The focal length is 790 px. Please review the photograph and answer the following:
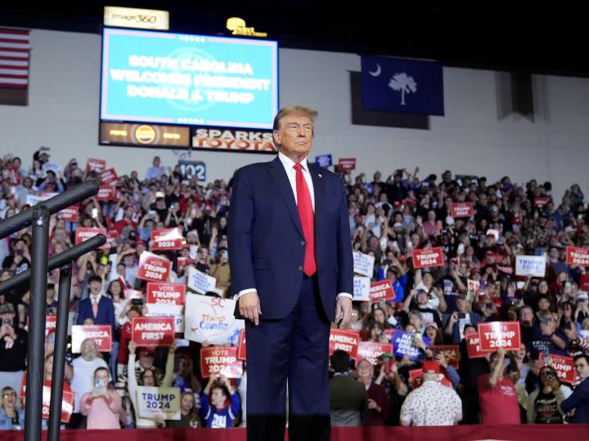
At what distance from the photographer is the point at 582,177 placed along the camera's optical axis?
18115 mm

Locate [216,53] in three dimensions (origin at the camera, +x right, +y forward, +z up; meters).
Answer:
(-1.48, 14.91, 3.17)

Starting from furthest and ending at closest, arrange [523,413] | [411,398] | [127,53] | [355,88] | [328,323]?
1. [355,88]
2. [127,53]
3. [523,413]
4. [411,398]
5. [328,323]

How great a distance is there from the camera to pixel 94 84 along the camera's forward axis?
51.5 feet

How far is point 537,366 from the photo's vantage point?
8140 millimetres

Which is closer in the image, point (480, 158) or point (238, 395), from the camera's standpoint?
point (238, 395)

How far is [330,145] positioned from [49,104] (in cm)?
576

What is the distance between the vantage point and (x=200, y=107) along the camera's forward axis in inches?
580

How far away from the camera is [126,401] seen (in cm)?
716

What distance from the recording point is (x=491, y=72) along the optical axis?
18.1m

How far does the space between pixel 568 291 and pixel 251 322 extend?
27.4 ft

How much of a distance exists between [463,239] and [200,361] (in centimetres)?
551

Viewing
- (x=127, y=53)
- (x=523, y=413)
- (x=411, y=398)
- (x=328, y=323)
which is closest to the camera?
(x=328, y=323)

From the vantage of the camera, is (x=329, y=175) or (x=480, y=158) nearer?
(x=329, y=175)

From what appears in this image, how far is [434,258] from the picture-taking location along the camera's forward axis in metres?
10.1

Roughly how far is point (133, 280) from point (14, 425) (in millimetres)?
3050

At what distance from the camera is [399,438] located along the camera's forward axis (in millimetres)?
4206

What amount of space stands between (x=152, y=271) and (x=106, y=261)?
777 mm

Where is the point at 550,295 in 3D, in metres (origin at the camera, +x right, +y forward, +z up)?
(3.18, 9.86, -0.93)

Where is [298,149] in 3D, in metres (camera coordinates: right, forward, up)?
(0.02, 3.09, 0.28)

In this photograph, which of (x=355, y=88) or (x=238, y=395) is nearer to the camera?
(x=238, y=395)

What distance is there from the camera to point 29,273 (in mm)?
1732

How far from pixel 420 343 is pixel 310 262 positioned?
17.3 ft
